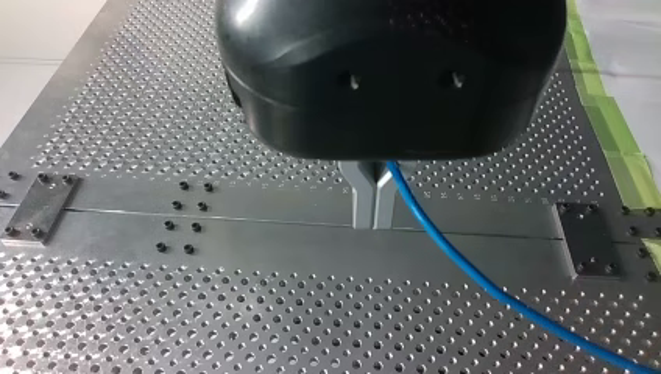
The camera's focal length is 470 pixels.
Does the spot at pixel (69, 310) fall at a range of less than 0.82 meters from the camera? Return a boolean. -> true
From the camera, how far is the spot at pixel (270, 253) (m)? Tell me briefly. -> Somewhere near 0.519 meters.
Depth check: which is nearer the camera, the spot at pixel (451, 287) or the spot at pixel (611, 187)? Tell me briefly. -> Pretty sure it's the spot at pixel (451, 287).
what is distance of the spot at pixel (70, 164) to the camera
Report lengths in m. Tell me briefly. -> 0.600 meters from the camera.
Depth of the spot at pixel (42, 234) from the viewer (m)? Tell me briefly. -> I'd say 0.525 meters.
